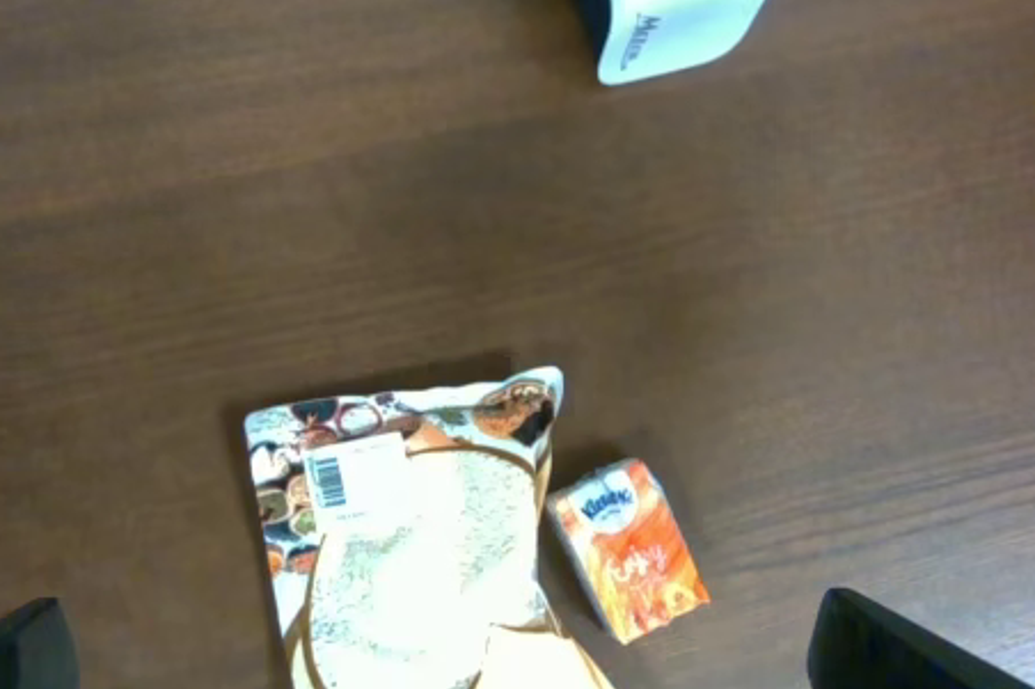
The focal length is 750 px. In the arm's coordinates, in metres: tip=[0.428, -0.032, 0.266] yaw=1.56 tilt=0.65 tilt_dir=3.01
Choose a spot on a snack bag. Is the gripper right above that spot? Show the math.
Snack bag: pixel (612, 516)
Spot straight below the gripper: (393, 549)
Gap right in the picture ~ 0.102 m
Gap up in the picture ~ 0.016 m
Picture right, in the arm's axes = (cos(yaw), sin(yaw)) = (cos(1.56), sin(1.56)) = (0.011, 1.000)
Picture up, in the arm's axes = (-sin(yaw), cos(yaw)) = (-1.000, 0.011)
Move = gap right * picture right + gap up * picture up = 0.102 * (0.011, 1.000) + 0.016 * (-1.000, 0.011) = (-0.015, 0.102) m
New position = tip + move = (0.428, -0.032) + (-0.015, 0.102) = (0.413, 0.070) m
Distance to move = sqrt((-0.015)**2 + 0.102**2) = 0.103 m
Lined up (within 0.02 m)? 0.103 >= 0.02, so no
